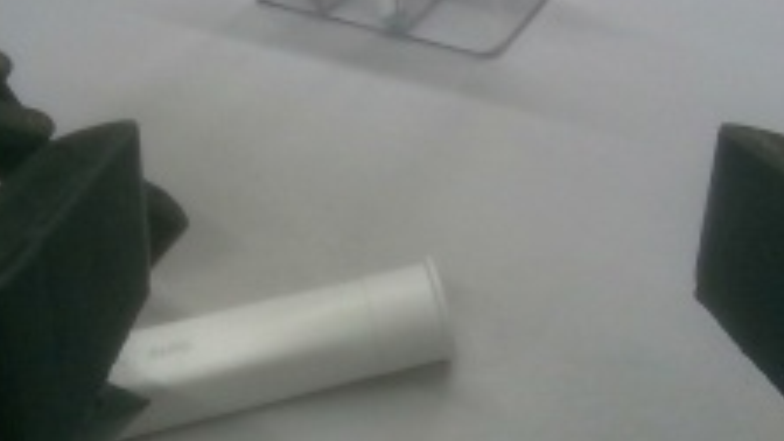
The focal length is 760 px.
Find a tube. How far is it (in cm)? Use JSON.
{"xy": [295, 341], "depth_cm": 18.1}
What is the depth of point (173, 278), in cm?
23.2
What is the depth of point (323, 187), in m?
0.256
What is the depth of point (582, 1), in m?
0.326
